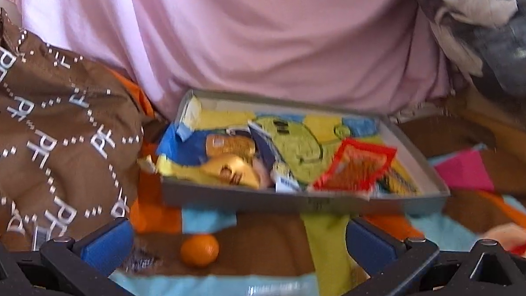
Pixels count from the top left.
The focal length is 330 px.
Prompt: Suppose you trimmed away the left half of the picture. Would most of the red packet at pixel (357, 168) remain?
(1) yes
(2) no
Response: 1

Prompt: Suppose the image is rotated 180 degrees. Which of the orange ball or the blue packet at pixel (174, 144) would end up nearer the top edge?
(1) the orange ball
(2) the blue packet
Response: 1

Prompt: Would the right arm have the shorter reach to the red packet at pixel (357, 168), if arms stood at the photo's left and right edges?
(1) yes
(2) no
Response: 1

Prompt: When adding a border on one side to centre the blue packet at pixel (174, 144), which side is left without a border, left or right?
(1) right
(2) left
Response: 1

